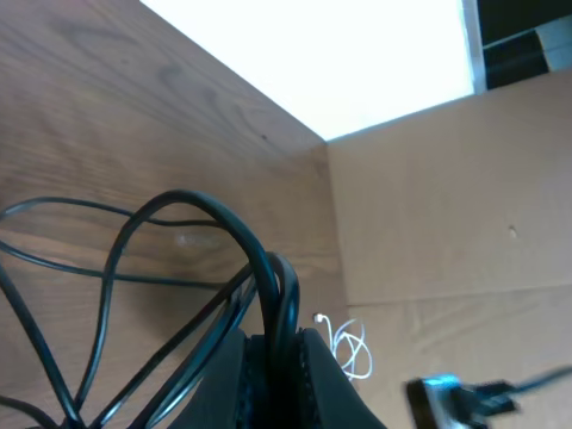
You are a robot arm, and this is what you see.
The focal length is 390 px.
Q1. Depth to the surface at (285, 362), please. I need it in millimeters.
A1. That's 84 mm.

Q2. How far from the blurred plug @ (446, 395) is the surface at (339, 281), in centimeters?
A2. I'd say 63.6 cm.

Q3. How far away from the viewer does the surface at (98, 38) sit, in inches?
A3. The depth is 16.4 in.

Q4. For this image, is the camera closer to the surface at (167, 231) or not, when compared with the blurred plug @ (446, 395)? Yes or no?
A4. no

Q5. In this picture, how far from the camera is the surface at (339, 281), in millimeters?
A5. It's roughly 891 mm from the lens.

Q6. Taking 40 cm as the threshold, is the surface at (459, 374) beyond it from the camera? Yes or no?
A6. yes

